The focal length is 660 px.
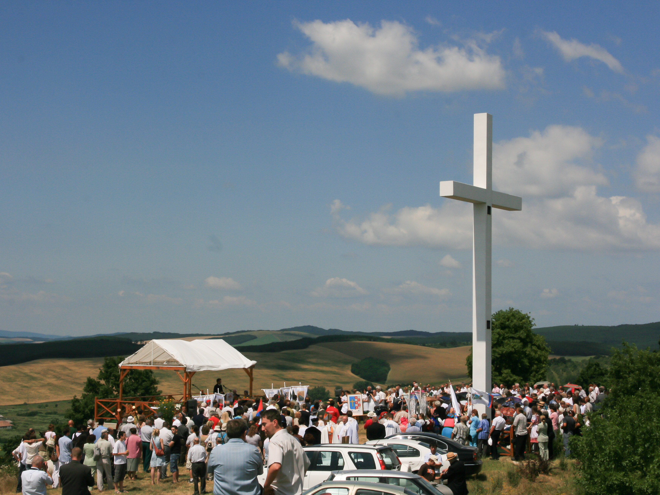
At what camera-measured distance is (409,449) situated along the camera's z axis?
643 inches

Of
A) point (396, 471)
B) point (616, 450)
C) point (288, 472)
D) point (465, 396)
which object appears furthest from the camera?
point (465, 396)

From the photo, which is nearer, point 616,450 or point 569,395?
point 616,450

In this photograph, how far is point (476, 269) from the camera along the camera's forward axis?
2362cm

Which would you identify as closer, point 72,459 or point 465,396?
point 72,459

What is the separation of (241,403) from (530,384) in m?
28.9

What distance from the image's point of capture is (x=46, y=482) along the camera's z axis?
1130 cm

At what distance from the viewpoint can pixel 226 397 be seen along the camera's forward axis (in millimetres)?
27315

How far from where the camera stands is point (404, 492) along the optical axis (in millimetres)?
8922

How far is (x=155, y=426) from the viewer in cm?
1915

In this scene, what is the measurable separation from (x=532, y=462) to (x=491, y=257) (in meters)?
8.28

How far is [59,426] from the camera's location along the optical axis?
33701mm

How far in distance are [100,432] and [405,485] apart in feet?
32.0

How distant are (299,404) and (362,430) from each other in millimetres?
3009

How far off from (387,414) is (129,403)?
39.2 ft

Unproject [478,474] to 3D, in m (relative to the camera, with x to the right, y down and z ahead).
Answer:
(4.05, 6.19, 18.03)

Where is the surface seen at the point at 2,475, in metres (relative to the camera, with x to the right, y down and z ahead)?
(-9.66, 6.74, 19.64)

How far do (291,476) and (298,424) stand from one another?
10.5 m

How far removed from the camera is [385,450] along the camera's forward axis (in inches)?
525

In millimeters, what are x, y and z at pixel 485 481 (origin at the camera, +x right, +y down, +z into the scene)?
(4165, 6266, 17718)

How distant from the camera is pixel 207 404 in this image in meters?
24.1

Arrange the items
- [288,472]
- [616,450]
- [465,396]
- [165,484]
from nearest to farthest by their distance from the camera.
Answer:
[288,472] → [616,450] → [165,484] → [465,396]

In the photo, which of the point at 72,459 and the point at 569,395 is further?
the point at 569,395
